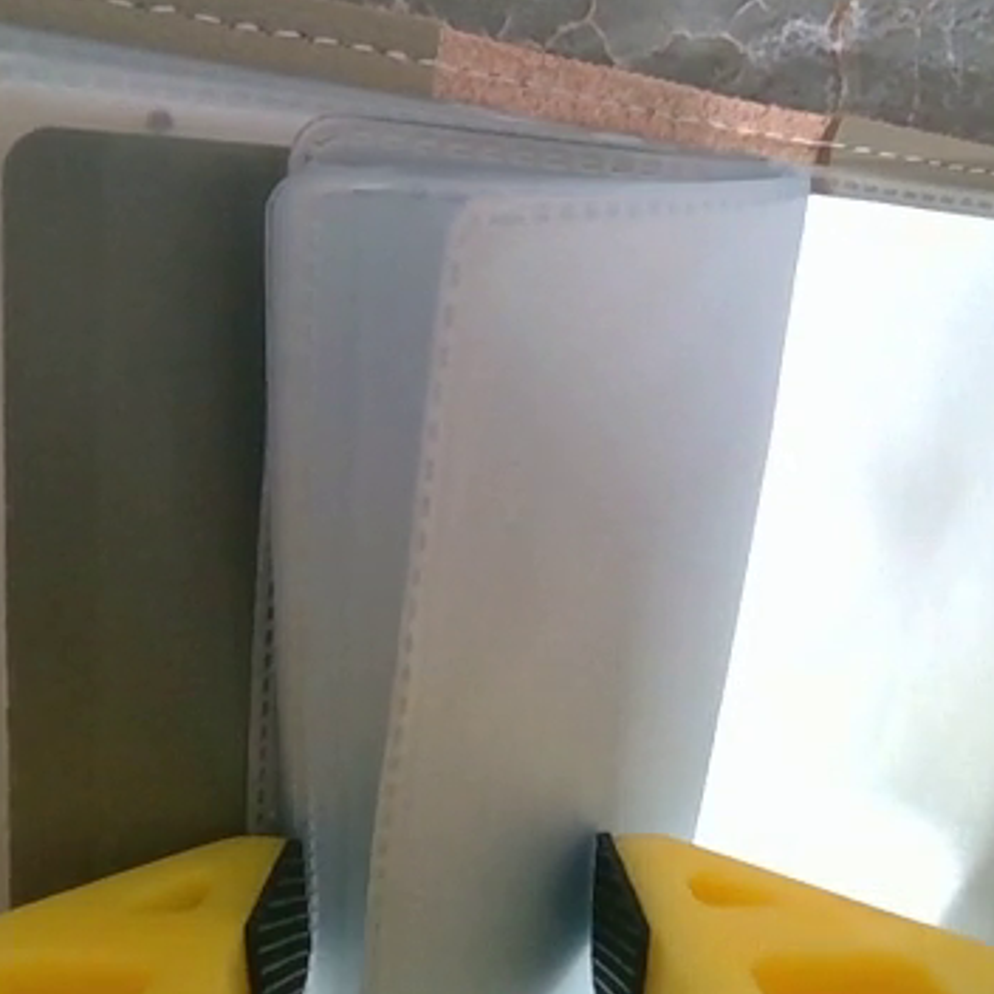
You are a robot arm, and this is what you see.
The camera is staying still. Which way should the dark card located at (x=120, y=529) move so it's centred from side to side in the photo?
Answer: Right
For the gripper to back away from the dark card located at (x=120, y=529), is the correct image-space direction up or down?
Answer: Down
